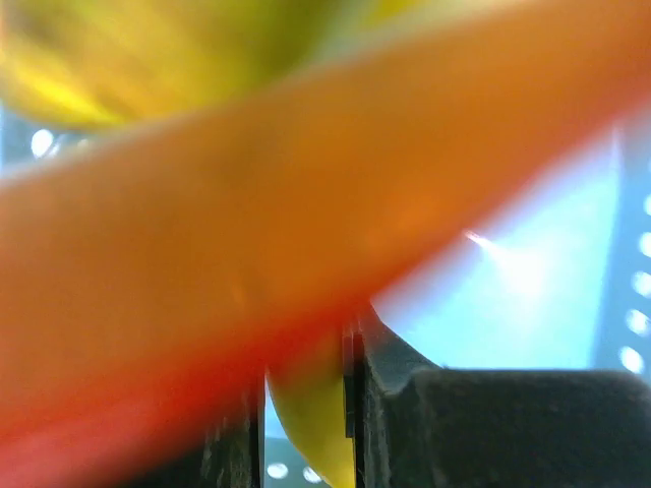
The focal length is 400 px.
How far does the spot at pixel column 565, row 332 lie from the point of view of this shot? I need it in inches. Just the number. 6.8
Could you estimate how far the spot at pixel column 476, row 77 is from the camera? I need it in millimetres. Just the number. 139
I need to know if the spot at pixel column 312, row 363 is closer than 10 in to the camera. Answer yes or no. Yes
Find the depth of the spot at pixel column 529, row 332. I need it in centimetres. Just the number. 17.4
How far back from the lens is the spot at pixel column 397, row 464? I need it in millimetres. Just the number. 66
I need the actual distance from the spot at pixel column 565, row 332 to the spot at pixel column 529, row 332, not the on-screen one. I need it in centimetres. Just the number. 1.5
